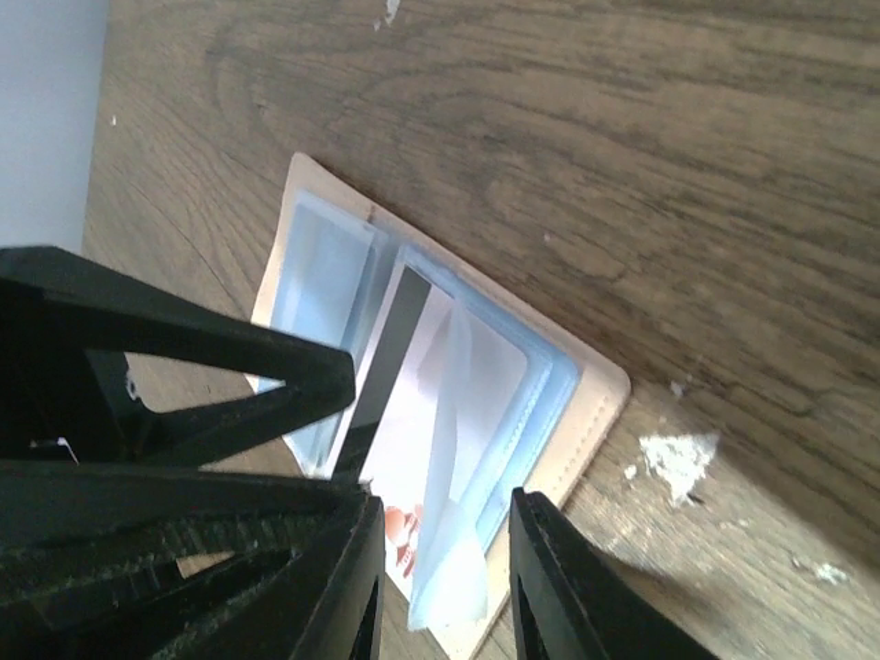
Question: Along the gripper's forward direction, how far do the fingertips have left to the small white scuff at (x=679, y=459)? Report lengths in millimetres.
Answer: approximately 20 millimetres

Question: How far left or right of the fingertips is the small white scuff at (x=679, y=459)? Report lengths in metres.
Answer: 0.050 metres to the right

